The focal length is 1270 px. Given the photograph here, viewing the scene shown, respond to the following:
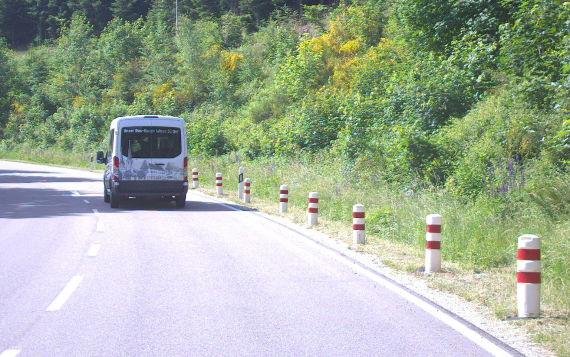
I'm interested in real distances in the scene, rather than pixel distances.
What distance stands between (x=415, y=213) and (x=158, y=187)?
816 cm

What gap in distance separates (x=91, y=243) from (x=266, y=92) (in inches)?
2260

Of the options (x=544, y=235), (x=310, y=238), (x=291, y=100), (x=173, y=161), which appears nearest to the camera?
(x=544, y=235)

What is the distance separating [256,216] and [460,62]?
32.1ft

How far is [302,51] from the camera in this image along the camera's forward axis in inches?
2933

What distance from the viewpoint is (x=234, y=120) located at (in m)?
75.1

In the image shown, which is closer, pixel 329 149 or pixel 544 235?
pixel 544 235

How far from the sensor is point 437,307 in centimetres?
1277

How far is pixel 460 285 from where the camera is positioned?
14.3 metres

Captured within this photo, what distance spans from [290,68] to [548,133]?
2001 inches

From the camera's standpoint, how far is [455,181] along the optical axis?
96.8 ft

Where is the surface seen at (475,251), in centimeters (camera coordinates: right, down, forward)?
(295, 112, 1974)

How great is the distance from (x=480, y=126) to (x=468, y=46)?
7.53m

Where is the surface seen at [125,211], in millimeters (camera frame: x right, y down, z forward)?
(-3945, 811, 31417)

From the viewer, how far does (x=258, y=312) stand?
12.2m

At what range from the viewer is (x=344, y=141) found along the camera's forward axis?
152 ft

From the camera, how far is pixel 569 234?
15755 mm

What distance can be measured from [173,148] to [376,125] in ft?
28.8

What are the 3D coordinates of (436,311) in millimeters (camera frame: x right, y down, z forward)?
(1475, 1282, 12379)

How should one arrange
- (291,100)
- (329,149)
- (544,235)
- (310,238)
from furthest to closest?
(291,100)
(329,149)
(310,238)
(544,235)

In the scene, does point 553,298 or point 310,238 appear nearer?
point 553,298

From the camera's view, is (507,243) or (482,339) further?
(507,243)

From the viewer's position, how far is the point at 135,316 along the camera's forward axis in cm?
1193
